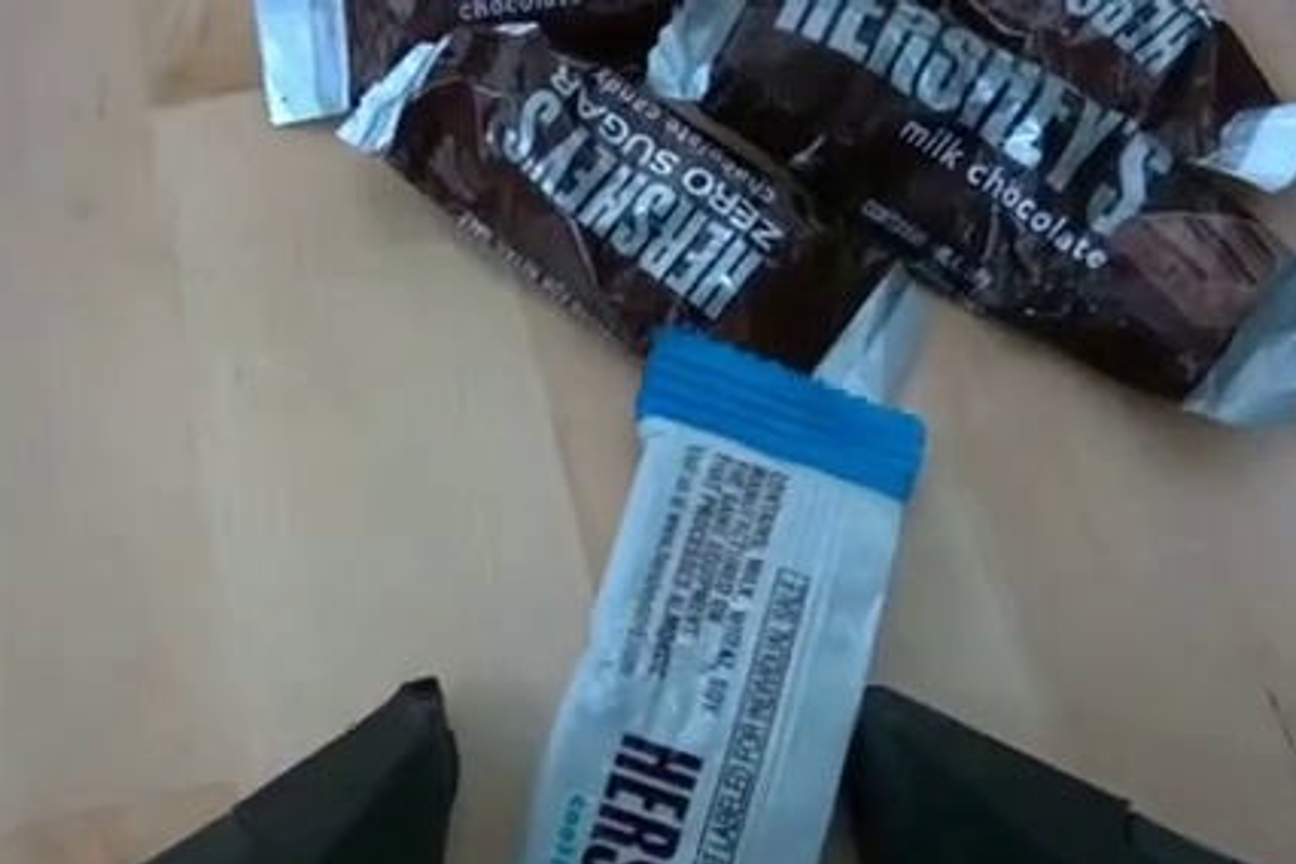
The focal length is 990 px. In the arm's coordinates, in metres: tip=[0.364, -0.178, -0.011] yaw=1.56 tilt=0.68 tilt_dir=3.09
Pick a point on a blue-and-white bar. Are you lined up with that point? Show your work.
Blue-and-white bar: pixel (710, 731)
Where the gripper would land if it went straight down: (650, 728)
Offset right in the image: about 0.006 m
Offset up in the image: about -0.002 m
Image right, in the arm's axes = (cos(yaw), sin(yaw)) = (cos(1.56), sin(1.56)) = (0.011, 1.000)
Image up, in the arm's axes = (-sin(yaw), cos(yaw)) = (-1.000, 0.011)
Move = offset right * image right + offset up * image up = 0.006 * (0.011, 1.000) + (-0.002) * (-1.000, 0.011) = (0.002, 0.006) m
New position = tip + move = (0.364, -0.178) + (0.002, 0.006) = (0.366, -0.172) m
Length of the move = sqrt(0.002^2 + 0.006^2) = 0.006 m
Lined up (within 0.02 m)? 0.006 < 0.02, so yes
